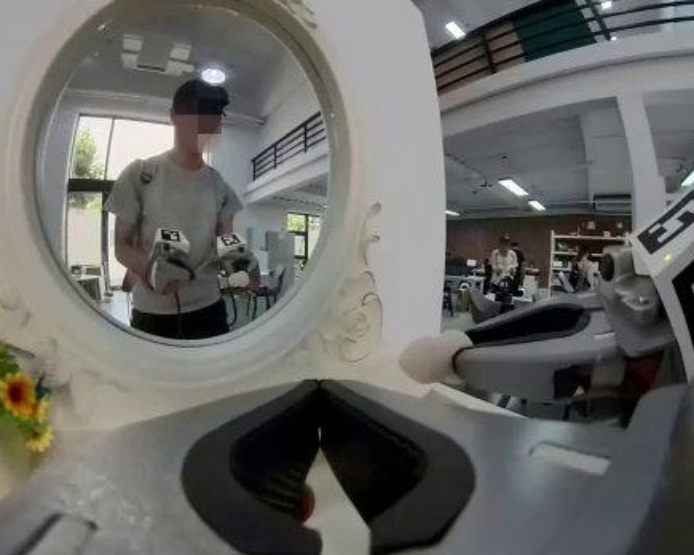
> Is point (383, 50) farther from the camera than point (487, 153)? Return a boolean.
False
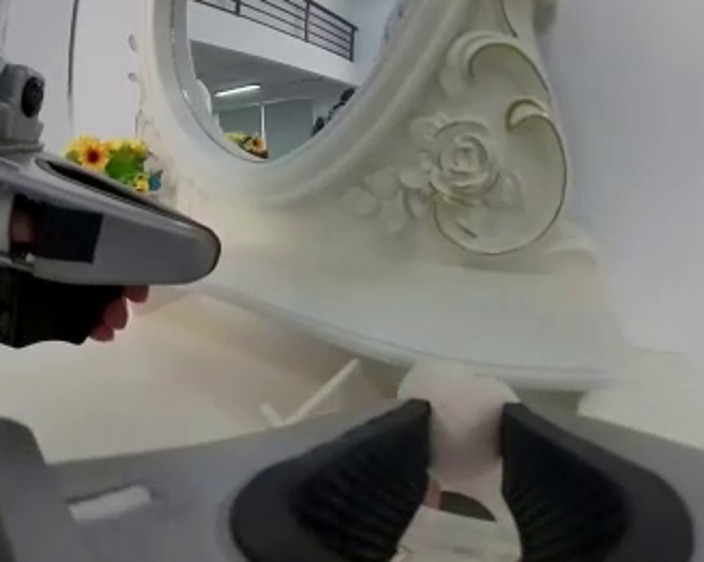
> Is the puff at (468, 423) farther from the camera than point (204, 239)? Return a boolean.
False
